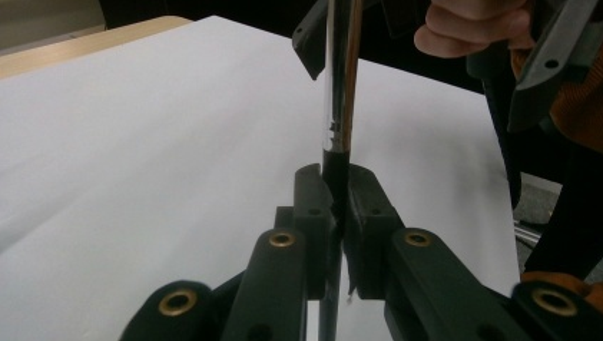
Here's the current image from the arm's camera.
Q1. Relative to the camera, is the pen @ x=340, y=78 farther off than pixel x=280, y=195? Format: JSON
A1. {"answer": false}

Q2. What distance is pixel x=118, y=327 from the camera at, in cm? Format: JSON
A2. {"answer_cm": 15.8}

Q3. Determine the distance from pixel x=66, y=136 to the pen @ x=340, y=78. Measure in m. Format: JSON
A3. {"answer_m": 0.276}

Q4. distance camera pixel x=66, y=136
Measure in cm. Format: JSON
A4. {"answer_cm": 26.0}

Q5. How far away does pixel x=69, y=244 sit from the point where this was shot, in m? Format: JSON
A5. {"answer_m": 0.188}

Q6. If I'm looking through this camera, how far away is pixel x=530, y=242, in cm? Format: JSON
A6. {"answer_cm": 103.8}

